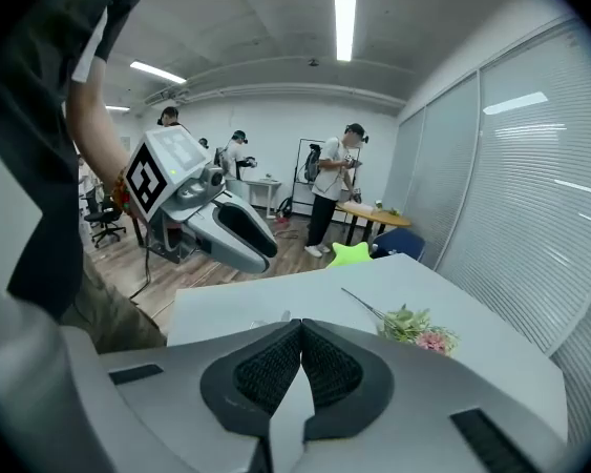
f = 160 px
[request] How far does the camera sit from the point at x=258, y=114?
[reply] The z-distance from the camera to the point at x=258, y=114 is 120.5 in.
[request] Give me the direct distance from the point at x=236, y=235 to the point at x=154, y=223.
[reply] The real-world distance between the point at x=236, y=235 and the point at x=154, y=223 is approximately 3.5 in.
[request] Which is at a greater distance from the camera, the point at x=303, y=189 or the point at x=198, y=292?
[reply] In this photo, of the point at x=303, y=189 and the point at x=198, y=292, the more distant one is the point at x=303, y=189.
